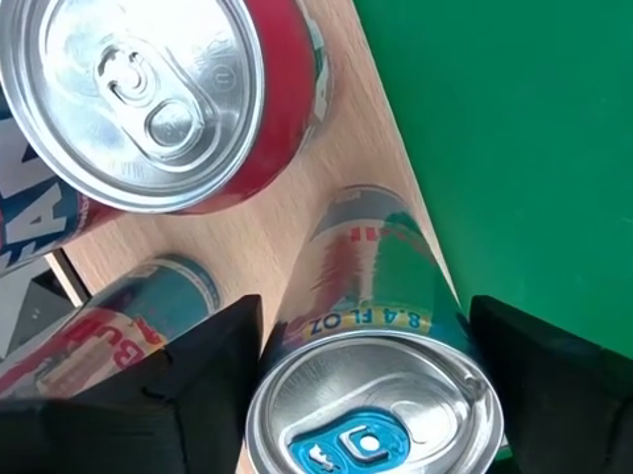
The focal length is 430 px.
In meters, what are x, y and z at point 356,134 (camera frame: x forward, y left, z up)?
(0.221, -0.021, 0.053)

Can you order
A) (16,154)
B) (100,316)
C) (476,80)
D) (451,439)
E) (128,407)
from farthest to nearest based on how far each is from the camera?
(476,80), (100,316), (16,154), (451,439), (128,407)

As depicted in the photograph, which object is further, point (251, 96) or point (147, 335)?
point (147, 335)

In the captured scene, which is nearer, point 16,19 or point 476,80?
point 16,19

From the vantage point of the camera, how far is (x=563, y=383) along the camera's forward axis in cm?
7.0

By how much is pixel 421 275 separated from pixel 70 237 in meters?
0.14

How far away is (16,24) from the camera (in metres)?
0.09

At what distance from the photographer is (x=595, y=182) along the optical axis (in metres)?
0.25

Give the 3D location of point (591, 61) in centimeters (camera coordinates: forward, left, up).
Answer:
(22.9, -15.1, 9.7)

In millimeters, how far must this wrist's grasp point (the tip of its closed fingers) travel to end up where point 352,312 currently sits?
24

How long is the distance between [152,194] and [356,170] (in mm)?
144

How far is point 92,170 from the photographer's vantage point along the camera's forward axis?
0.316 feet

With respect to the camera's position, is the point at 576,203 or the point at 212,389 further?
the point at 576,203

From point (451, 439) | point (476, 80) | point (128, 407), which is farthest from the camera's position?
point (476, 80)

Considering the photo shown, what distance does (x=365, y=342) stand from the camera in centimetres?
8.2

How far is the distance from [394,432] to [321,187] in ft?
0.53

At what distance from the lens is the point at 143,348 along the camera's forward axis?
6.78 inches

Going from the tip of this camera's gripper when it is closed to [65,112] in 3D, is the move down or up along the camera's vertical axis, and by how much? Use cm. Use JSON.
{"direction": "up", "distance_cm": 4.7}

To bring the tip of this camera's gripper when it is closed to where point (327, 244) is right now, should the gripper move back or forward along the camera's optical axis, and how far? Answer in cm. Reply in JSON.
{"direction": "forward", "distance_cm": 3.0}

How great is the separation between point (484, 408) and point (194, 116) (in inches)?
3.33

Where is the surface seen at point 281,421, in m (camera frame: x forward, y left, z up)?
(0.089, 0.007, -0.039)

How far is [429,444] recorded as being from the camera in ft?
0.28

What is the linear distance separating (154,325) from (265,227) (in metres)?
0.08

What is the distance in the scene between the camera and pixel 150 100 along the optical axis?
9.1 cm

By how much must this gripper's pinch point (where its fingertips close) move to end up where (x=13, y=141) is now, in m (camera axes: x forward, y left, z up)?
(0.026, 0.107, 0.050)

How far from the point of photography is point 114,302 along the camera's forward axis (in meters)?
0.19

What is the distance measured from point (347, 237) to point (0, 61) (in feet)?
0.31
